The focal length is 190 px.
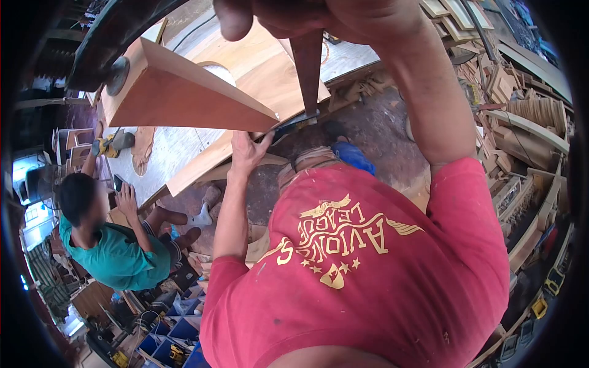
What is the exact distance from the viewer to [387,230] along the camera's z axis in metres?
0.21

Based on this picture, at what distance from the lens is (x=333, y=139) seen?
4.084ft

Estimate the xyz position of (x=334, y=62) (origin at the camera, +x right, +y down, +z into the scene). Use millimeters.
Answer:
(108, -317, 427)

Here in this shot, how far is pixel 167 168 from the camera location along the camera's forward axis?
1.765ft

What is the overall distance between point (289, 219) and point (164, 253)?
91.3 centimetres

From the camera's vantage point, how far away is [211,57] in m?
0.42

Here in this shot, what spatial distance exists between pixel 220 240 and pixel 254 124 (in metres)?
0.27

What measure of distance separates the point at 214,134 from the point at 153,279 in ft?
3.08

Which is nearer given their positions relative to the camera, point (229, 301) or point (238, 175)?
point (229, 301)

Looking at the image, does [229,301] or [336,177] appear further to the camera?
[336,177]

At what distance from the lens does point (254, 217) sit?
146.7 centimetres

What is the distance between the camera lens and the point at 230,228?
0.40 metres

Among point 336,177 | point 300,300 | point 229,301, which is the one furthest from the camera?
point 336,177

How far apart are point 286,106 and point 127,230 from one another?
836mm

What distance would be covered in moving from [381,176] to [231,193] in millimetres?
1156

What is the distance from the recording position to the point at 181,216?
1201 mm

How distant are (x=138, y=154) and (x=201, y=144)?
32.4 cm

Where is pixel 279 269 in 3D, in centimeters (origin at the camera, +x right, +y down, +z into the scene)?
(-1.9, 11.3, 22.3)

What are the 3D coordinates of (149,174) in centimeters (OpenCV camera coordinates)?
(-54.9, -2.3, 55.8)

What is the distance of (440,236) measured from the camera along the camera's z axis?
0.15 metres

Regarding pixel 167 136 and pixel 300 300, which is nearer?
pixel 300 300

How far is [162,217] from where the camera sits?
1.07 m

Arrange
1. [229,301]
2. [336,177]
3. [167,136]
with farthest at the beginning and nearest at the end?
[167,136], [336,177], [229,301]
